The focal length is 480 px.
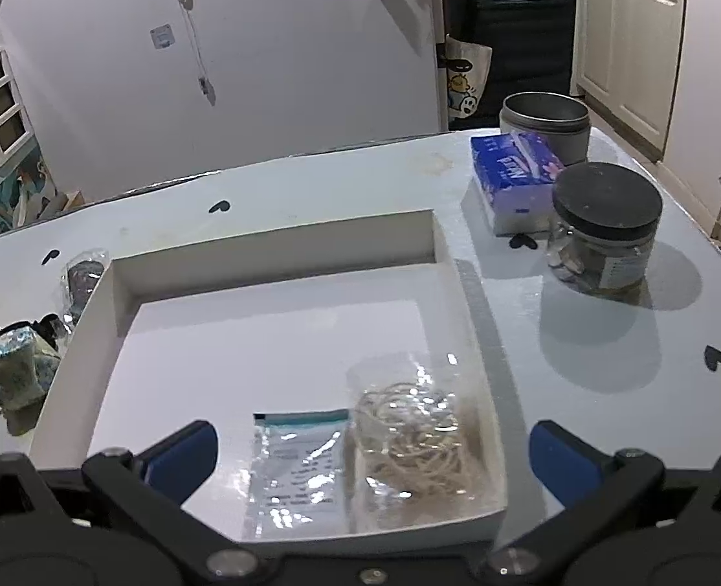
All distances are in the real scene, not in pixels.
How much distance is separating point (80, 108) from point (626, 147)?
224.7 cm

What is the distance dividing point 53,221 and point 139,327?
1.222 feet

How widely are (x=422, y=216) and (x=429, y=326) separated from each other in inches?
3.94

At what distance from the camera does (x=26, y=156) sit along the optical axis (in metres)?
1.075

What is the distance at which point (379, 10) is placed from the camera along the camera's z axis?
40.51 inches

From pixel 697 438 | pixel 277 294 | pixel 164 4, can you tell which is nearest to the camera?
pixel 697 438

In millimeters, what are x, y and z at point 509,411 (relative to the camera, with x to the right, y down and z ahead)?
(102, 82, 314)

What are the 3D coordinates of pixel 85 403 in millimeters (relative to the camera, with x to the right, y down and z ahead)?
(-235, 92, 354)

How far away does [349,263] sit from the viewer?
44.5 cm

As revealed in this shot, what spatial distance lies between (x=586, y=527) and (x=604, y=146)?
61.9 cm

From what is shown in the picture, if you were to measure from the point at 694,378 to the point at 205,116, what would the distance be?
4.014 ft

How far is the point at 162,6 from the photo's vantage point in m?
0.958

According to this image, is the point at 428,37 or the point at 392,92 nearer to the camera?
the point at 428,37

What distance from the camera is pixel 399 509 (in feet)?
0.820

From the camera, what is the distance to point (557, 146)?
0.502 meters

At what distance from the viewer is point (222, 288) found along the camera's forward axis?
17.77 inches

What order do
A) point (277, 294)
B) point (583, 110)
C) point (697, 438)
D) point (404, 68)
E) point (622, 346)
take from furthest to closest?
point (404, 68) → point (583, 110) → point (277, 294) → point (622, 346) → point (697, 438)

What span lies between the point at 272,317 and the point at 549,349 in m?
0.231

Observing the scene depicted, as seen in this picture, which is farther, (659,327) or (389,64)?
(389,64)

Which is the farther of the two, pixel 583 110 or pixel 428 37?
pixel 428 37

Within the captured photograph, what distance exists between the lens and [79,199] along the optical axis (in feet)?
4.145

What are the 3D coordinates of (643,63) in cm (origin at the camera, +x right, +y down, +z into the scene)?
(124.1, -103.2, 169.2)

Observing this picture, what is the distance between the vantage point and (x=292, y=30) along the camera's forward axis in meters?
1.046
